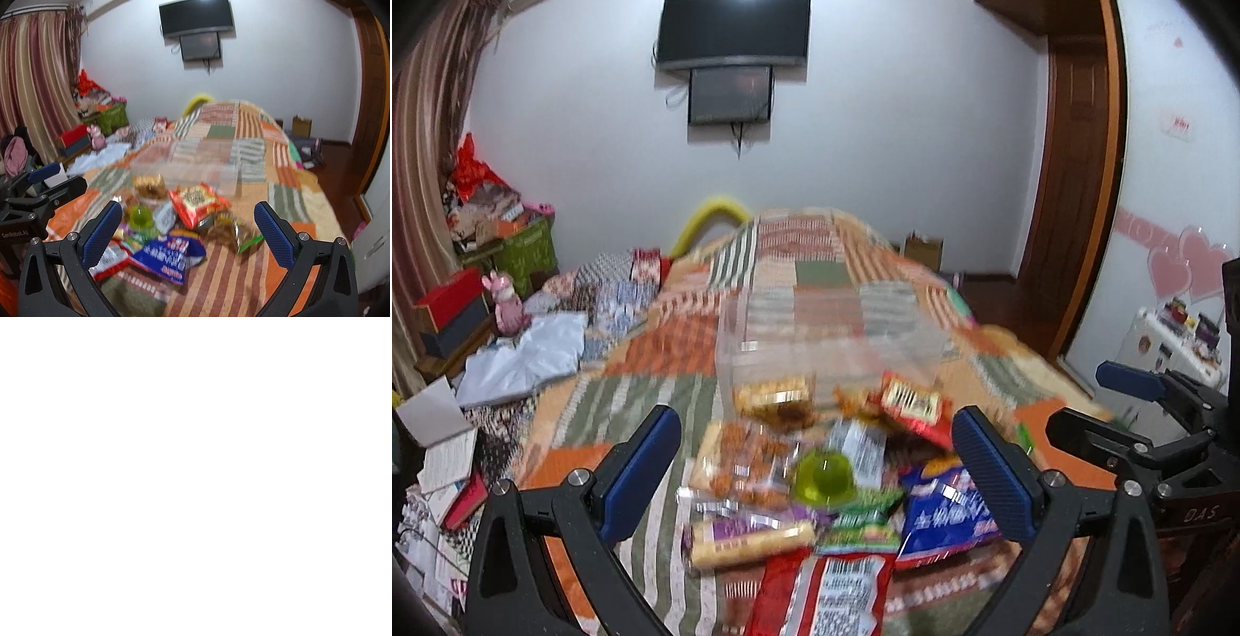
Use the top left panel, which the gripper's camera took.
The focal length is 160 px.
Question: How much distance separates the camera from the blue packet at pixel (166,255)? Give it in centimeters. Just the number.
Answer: 17.8

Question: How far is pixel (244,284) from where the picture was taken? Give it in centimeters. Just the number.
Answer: 15.9

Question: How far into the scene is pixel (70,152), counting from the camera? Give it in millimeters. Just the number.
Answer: 959

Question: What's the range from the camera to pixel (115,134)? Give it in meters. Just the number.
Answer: 1.262

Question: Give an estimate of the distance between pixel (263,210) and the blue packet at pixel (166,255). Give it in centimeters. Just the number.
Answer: 15.0

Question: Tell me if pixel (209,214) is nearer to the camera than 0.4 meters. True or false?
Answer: true

